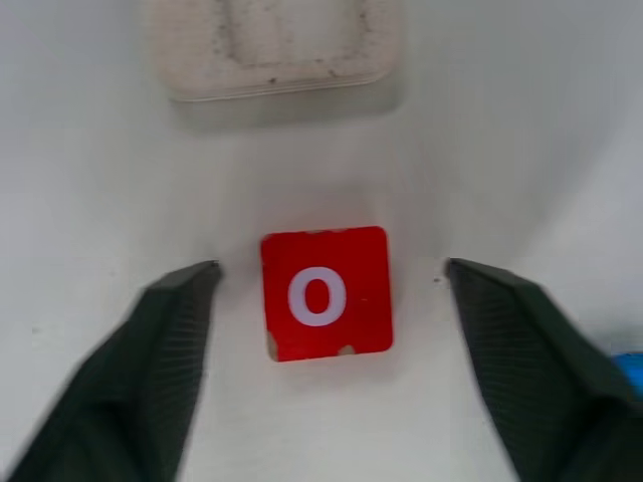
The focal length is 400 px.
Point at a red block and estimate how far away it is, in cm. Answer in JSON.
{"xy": [327, 283], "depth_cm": 9.7}
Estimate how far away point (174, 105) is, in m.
0.10
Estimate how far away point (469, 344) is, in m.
0.09
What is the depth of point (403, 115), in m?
0.11
